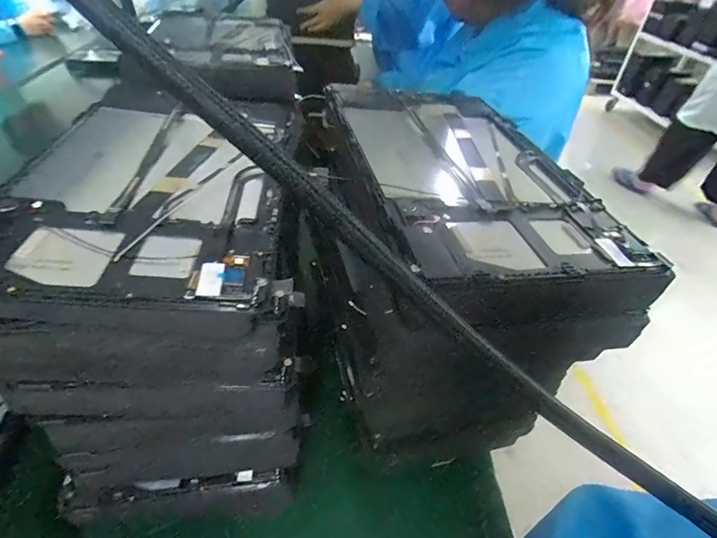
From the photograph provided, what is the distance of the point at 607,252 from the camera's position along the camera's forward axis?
21.9 cm

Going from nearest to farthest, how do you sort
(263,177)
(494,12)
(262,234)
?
(262,234), (263,177), (494,12)

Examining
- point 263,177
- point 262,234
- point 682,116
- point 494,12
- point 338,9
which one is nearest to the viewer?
point 262,234

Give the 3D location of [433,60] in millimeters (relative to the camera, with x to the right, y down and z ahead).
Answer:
(146, -408, 782)

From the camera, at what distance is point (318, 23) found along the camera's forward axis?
1.133 m

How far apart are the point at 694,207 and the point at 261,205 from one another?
2.383 metres

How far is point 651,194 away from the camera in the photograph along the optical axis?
2.053 metres

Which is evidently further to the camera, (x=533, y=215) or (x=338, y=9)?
(x=338, y=9)

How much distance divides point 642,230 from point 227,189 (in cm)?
269.2

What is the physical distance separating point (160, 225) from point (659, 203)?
98.82 inches

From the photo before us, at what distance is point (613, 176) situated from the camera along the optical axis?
2.147 meters

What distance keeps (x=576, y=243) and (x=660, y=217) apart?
2427 mm

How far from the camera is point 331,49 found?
3.813 ft

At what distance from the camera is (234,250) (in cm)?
21.0

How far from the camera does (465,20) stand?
67.0 centimetres

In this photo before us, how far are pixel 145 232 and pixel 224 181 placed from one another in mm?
67

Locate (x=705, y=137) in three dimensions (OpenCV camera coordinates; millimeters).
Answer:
(1737, -662, 2010)

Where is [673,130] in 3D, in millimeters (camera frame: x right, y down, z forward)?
(1786, -786, 2279)

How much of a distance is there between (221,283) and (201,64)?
0.914 feet

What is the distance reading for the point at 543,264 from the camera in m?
0.206

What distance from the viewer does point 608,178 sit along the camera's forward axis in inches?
83.31

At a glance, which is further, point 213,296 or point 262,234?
point 262,234

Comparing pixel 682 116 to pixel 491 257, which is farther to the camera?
pixel 682 116
